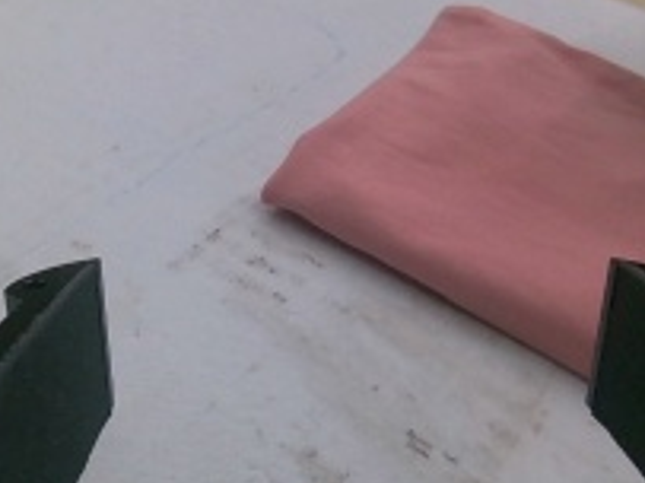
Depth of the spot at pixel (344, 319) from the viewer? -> About 22.5 cm.
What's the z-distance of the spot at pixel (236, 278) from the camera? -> About 23.1 cm.
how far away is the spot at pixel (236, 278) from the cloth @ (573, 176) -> About 14.0 cm.
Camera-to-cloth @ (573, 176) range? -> About 27.7 cm.
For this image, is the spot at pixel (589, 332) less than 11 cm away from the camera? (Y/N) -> N.
